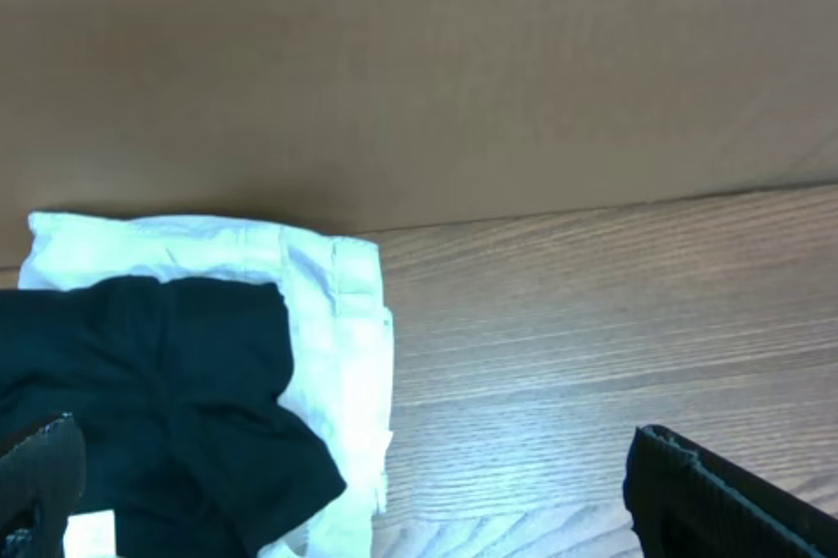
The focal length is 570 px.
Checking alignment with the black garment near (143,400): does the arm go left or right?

left

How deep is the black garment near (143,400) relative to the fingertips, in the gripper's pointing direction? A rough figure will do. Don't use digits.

twenty-one centimetres

